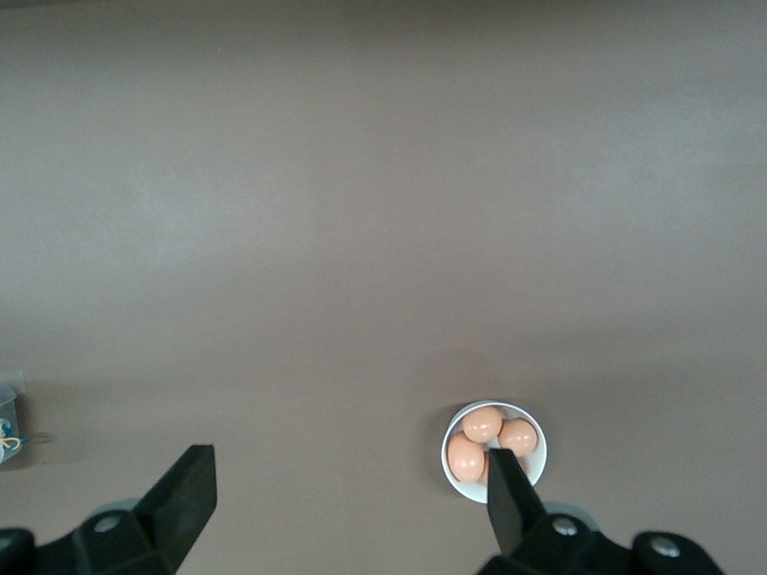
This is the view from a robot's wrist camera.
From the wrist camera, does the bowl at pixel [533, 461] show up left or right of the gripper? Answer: Right, I think.
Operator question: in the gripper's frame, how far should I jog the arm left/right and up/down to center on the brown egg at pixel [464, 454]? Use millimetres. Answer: The gripper should go 102 millimetres right and 167 millimetres down.
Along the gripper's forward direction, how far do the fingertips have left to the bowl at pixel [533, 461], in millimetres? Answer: 344 millimetres.
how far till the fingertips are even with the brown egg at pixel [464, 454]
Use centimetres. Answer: 34.0 centimetres from the fingertips.
